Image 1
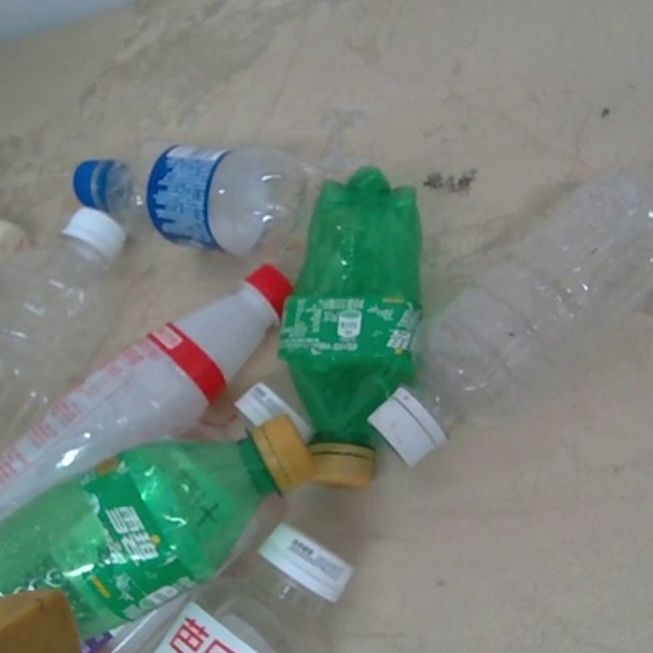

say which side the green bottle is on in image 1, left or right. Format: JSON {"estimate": "left"}
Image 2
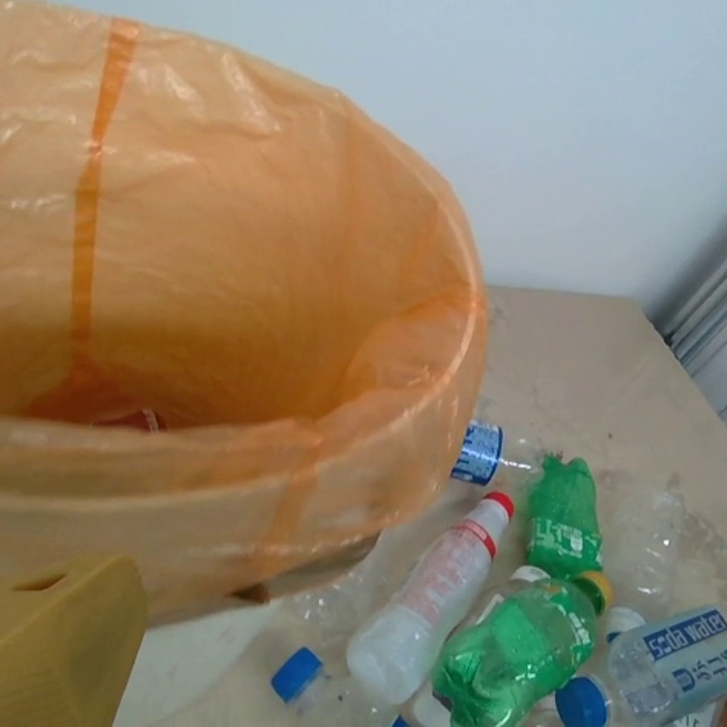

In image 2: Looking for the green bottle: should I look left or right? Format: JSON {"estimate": "right"}
